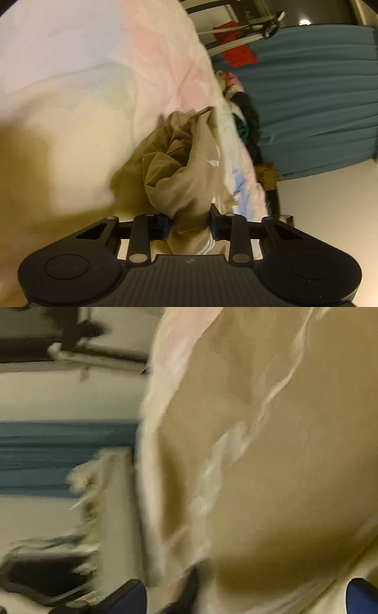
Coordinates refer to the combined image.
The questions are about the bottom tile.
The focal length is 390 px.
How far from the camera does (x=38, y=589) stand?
1.642m

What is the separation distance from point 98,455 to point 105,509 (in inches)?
14.23

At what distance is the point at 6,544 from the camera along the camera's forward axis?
1847 millimetres

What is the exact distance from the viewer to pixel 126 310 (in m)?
1.636

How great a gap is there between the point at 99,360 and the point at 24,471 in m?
1.029

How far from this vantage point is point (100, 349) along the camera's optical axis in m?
1.219

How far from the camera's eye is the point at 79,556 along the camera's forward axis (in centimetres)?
184.1

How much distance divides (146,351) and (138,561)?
37.53 inches

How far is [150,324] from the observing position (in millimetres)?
1696

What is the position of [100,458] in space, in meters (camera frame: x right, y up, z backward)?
(-0.438, 0.015, -1.884)

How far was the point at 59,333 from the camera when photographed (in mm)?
1741

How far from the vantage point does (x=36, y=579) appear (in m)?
1.684

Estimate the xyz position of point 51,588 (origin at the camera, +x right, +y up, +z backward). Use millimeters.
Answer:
(-658, -579, -1668)

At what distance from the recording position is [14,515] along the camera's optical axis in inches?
78.67

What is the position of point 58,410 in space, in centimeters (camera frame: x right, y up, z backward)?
(-68.6, 26.7, -193.8)

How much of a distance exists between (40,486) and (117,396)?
671 mm
